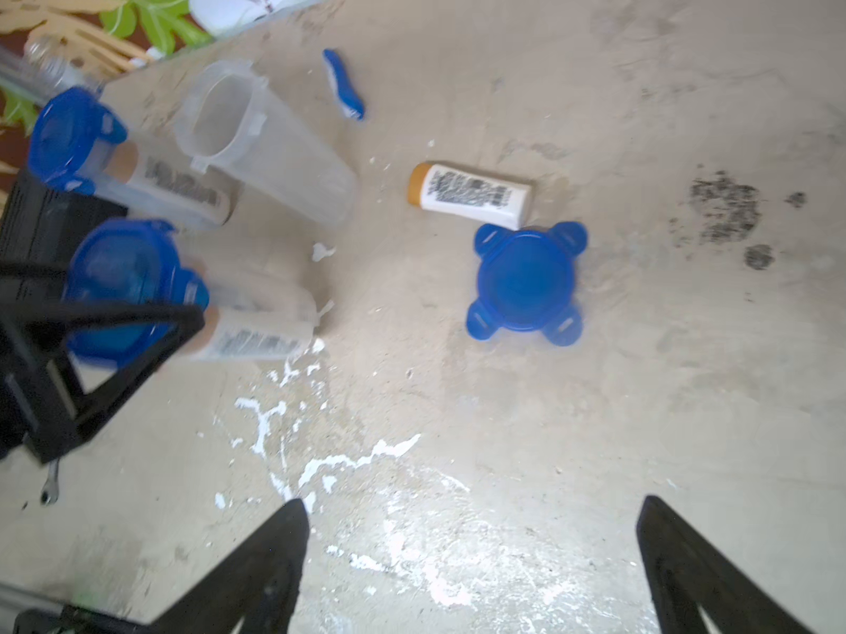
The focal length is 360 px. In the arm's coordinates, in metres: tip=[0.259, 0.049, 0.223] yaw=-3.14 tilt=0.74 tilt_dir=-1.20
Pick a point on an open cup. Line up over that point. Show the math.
Open cup: at (261, 143)
Where the gripper would land: (551, 439)
Offset right in the picture: about -0.197 m
Offset up in the picture: about 0.206 m
Picture right, in the arm's axes = (cos(yaw), sin(yaw)) = (cos(-3.14), sin(-3.14)) = (-1.000, -0.002)
Picture up, in the arm's axes = (-sin(yaw), cos(yaw)) = (0.002, -1.000)
Move = offset right * picture right + offset up * picture up = -0.197 * (-1.000, -0.002) + 0.206 * (0.002, -1.000) = (0.197, -0.206) m
Target = tip + move = (0.259, 0.049) + (0.197, -0.206) = (0.456, -0.157) m
Distance to move = sqrt(0.197^2 + (-0.206)^2) = 0.285 m
Lined up before the move (within 0.02 m)? 0.285 >= 0.02, so no
